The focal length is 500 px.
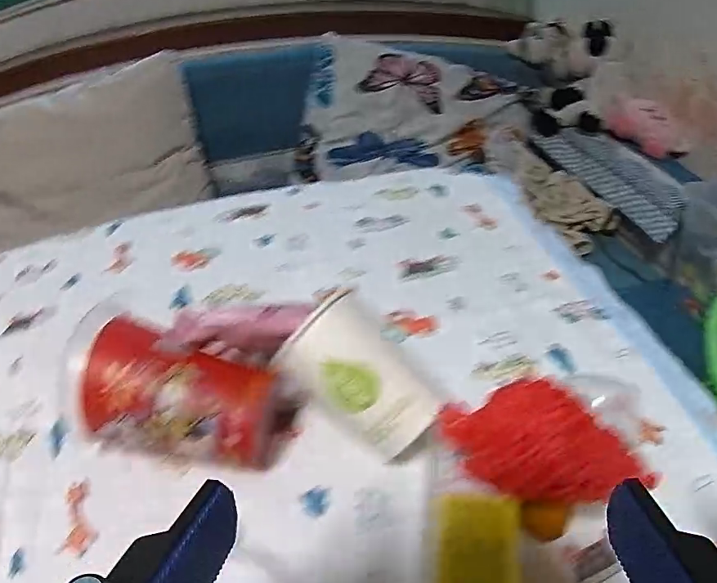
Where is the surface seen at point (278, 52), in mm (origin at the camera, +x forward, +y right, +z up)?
(1138, -209, 591)

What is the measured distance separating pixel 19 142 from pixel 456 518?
1.161 m

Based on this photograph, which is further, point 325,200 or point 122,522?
point 325,200

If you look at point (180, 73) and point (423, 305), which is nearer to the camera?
point (423, 305)

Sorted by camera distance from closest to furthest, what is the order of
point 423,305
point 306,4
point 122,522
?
point 122,522, point 423,305, point 306,4

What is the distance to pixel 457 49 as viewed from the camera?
128.0 centimetres

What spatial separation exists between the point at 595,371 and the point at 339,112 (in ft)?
3.159

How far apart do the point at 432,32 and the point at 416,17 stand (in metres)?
0.074

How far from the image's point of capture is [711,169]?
100.6cm

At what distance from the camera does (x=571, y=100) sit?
122.2 centimetres

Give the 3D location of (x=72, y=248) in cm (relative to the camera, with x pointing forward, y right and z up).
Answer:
(48.7, -31.4, 5.4)

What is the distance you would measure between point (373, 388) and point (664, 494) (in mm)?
198

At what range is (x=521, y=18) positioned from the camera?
5.074ft

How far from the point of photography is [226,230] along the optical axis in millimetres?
503

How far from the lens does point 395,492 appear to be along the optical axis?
268 mm

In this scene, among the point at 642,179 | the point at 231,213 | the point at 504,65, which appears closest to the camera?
the point at 231,213

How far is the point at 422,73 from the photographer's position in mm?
1163

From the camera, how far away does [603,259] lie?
3.345ft

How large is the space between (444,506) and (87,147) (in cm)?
107.8

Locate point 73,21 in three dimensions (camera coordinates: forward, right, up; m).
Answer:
(1.424, -1.052, 0.998)

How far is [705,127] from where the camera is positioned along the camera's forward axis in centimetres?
99.4

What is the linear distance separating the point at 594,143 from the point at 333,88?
2.191 feet

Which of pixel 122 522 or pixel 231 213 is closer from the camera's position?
pixel 122 522
